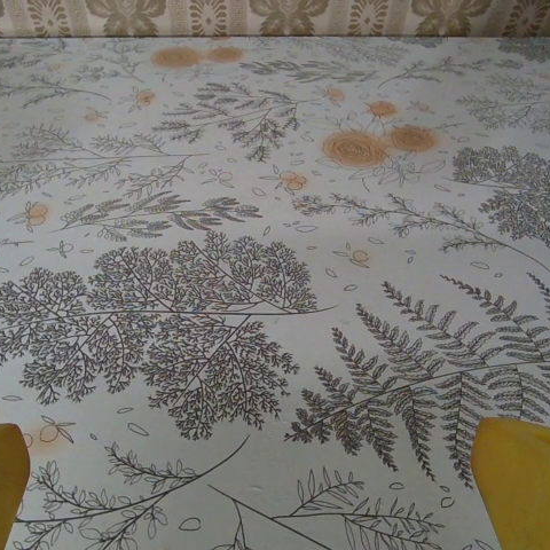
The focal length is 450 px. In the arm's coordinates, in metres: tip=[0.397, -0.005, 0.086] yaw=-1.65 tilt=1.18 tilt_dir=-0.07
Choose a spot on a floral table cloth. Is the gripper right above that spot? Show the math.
Floral table cloth: pixel (248, 274)
Spot straight below the gripper: (251, 529)
Error right in the image ≈ 0.000 m
Error up in the image ≈ 0.110 m
Image right, in the arm's axes = (cos(yaw), sin(yaw)) = (cos(-1.65), sin(-1.65)) = (-0.079, -0.997)
Image up, in the arm's axes = (-sin(yaw), cos(yaw)) = (0.997, -0.079)
Move = error right * image right + error up * image up = 0.000 * (-0.079, -0.997) + 0.110 * (0.997, -0.079) = (0.110, -0.009) m
Goal = tip + move = (0.397, -0.005) + (0.110, -0.009) = (0.507, -0.014) m
Distance to move = sqrt(0.110^2 + (-0.009)^2) = 0.110 m
Lined up (within 0.02 m)? 0.110 >= 0.02, so no
